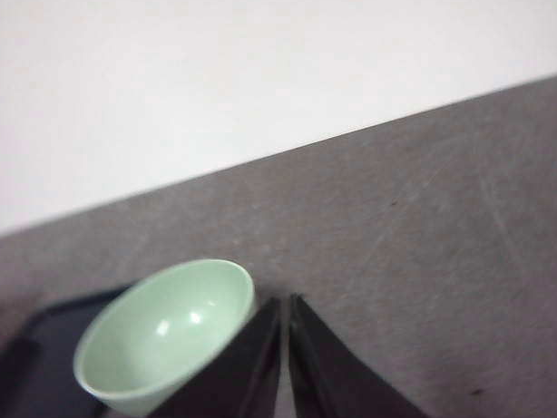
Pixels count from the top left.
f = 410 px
Q: Next: depth of pixel (343, 111) minus depth of pixel (24, 335). No need to be exact.
A: roughly 10 in
Q: Find the green bowl. Give the pixel, then the depth in inches.
A: (162, 335), 15 in
Q: Identify the one closer to the camera: pixel (433, 166) or pixel (84, 15).
A: pixel (433, 166)
